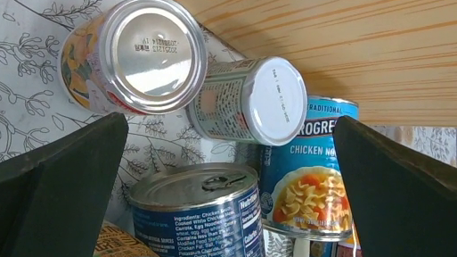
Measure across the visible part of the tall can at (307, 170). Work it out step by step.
Real span ≈ 10.9 cm
Edges: (304, 237), (311, 96)
Span in pixels = √((311 − 304)² + (237 − 96)²) = 141 px
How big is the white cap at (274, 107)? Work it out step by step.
Real span ≈ 6.2 cm
Edges: (274, 57), (274, 145)
Span in pixels = 145 − 57 = 88 px
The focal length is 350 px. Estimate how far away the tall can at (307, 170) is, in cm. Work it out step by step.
Distance = focal length × real span / span in pixels = 350 × 10.9 / 141 = 27.1 cm
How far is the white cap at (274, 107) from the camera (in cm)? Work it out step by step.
Distance = focal length × real span / span in pixels = 350 × 6.2 / 88 = 24.7 cm
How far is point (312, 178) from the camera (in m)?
0.271
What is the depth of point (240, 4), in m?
0.246
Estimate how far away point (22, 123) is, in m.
0.204
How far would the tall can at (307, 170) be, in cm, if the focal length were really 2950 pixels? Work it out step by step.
Distance = focal length × real span / span in pixels = 2950 × 10.9 / 141 = 228.0 cm
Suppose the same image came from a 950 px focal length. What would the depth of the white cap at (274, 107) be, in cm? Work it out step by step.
Distance = focal length × real span / span in pixels = 950 × 6.2 / 88 = 66.9 cm
